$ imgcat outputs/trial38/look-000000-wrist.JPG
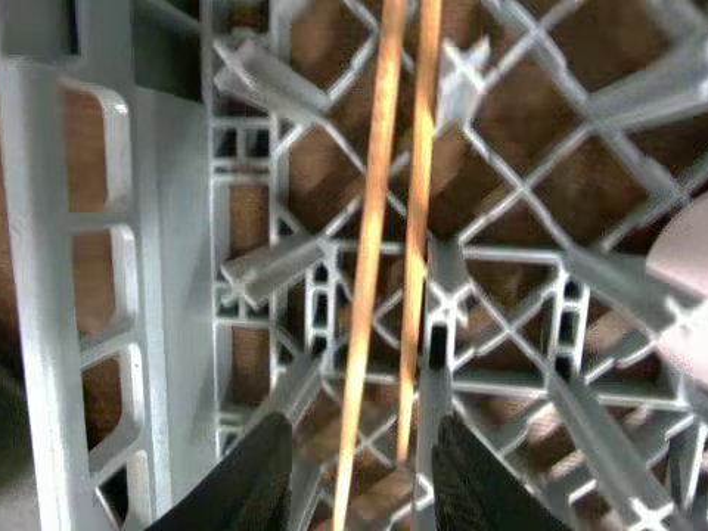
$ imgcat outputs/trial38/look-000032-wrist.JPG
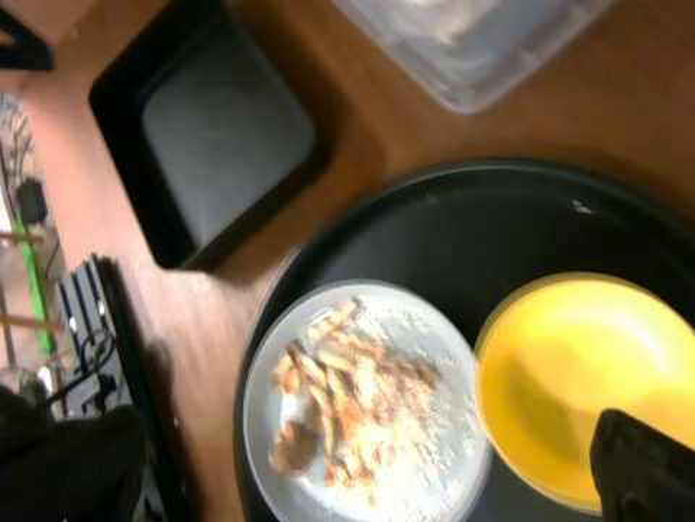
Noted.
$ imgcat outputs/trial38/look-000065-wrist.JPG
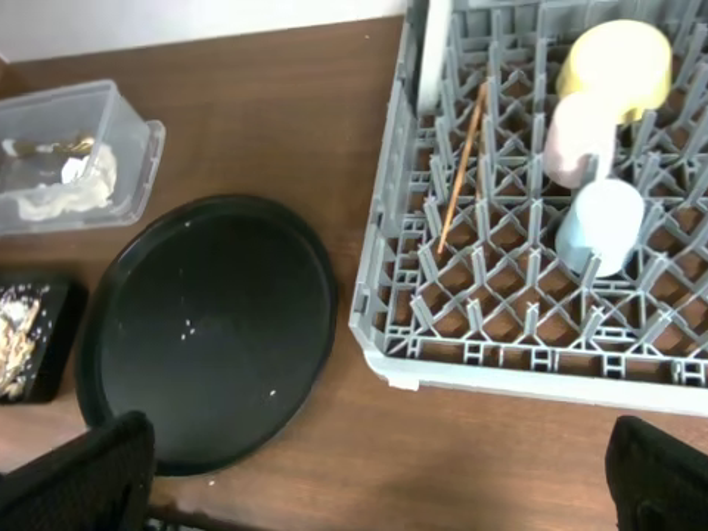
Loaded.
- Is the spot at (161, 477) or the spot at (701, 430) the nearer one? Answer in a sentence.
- The spot at (701, 430) is nearer the lens.
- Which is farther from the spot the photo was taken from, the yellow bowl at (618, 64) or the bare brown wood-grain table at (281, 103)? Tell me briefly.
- Probably the bare brown wood-grain table.
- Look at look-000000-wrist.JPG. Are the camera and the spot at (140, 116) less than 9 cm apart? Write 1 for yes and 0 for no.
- 0
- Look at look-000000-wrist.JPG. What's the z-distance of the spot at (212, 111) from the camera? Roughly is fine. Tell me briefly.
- Maybe 19 cm.
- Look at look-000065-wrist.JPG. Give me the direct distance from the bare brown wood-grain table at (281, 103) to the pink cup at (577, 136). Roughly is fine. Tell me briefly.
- About 46 cm apart.
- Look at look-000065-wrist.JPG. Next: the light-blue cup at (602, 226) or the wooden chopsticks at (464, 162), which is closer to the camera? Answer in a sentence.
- The light-blue cup is closer to the camera.
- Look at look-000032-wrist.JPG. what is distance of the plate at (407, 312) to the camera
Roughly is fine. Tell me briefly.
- Close to 34 cm.
